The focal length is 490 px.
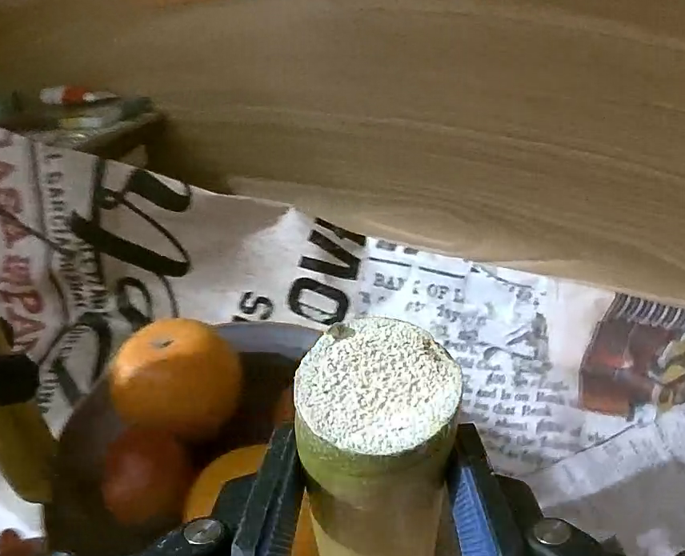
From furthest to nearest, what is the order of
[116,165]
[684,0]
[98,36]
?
1. [98,36]
2. [116,165]
3. [684,0]

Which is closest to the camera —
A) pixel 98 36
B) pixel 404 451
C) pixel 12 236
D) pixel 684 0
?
pixel 404 451

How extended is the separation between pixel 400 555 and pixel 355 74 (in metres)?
0.260

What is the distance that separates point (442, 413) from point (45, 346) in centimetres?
31.6

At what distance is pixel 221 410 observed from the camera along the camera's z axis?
222mm

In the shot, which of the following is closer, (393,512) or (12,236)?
(393,512)

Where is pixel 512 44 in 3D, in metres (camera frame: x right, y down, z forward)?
(0.090, -0.129, 0.236)

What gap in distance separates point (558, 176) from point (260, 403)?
8.42 inches

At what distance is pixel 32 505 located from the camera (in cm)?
20.9

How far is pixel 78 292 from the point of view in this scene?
317 millimetres

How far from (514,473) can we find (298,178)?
23.6 centimetres

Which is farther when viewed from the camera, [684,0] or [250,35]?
[250,35]

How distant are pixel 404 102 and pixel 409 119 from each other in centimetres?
1.1

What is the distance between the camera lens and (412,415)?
9.1cm

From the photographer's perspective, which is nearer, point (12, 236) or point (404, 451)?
point (404, 451)

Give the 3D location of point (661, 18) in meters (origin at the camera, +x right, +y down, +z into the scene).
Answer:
(0.161, -0.140, 0.190)

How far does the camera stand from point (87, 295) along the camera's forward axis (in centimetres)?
31.8

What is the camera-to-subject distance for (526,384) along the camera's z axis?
0.276 meters

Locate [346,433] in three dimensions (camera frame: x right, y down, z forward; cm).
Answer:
(0.1, 2.9, 8.9)

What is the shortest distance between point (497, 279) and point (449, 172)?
0.076 m

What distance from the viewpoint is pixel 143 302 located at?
1.060ft

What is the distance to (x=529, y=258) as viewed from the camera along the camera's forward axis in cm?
30.4

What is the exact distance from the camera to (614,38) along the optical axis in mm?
210
